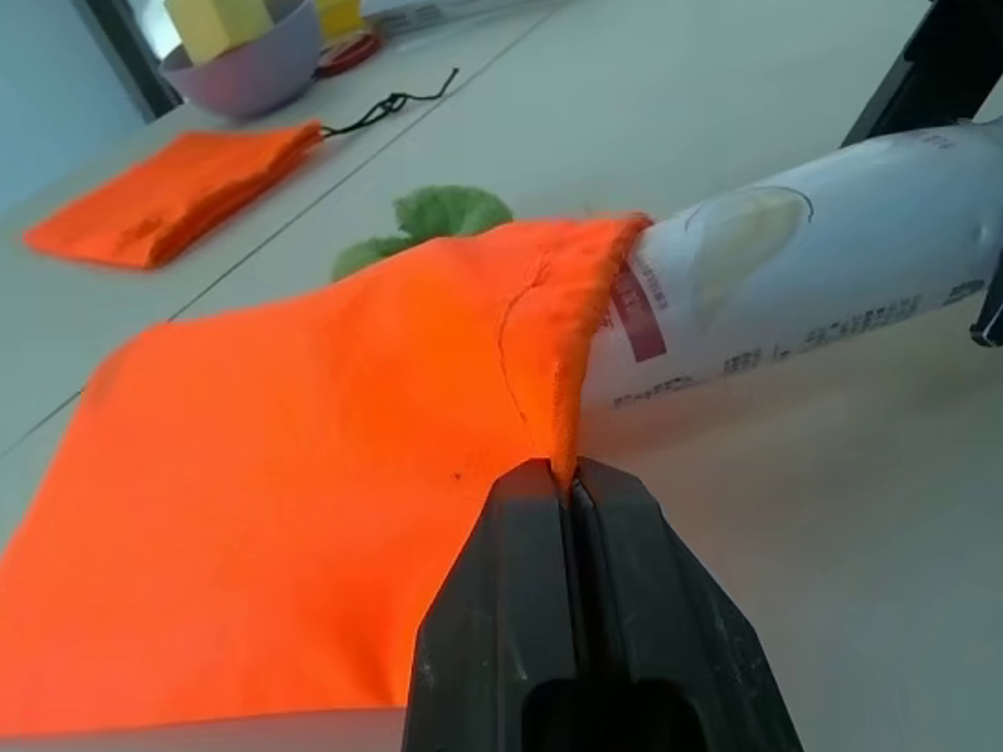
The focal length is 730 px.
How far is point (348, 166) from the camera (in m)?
0.41
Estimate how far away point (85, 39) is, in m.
0.84
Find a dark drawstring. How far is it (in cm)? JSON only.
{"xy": [395, 100], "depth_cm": 46.5}
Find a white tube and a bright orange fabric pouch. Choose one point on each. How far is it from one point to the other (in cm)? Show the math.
White tube: pixel (882, 232), depth ≈ 14.0 cm
Bright orange fabric pouch: pixel (144, 217), depth ≈ 42.5 cm
Gap in the image plane ≈ 29.2 cm
Depth gap = 42.5 − 14.0 = 28.5 cm
Total distance = √(gap in the image plane² + depth gap²) = √(29.2² + 28.5²) = 40.8 cm
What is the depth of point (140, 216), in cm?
43.1
